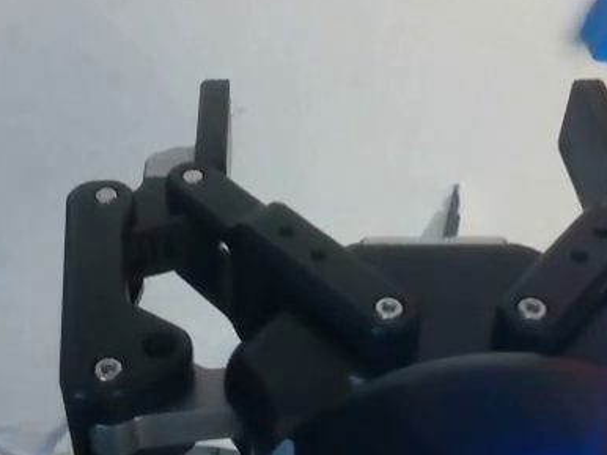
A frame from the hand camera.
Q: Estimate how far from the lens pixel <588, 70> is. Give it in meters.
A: 0.58
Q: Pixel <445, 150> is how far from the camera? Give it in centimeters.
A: 62
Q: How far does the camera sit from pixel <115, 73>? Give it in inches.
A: 23
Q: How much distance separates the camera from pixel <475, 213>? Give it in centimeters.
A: 66
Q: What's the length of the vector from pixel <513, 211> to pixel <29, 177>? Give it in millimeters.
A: 327
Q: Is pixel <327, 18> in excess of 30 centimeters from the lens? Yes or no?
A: yes
